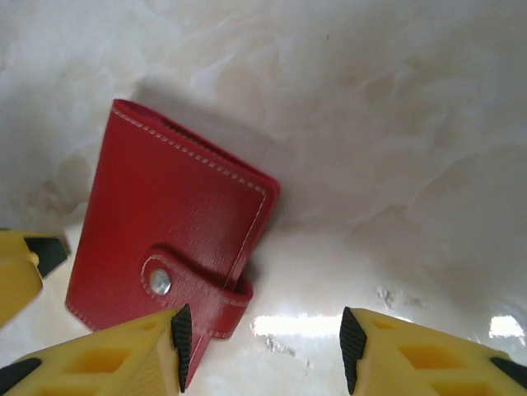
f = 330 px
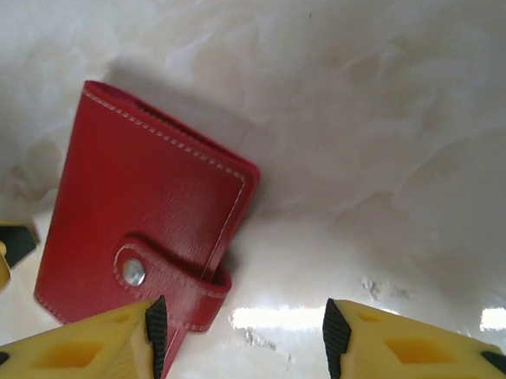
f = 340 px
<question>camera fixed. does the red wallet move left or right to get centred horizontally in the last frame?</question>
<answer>right</answer>
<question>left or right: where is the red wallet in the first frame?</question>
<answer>left</answer>
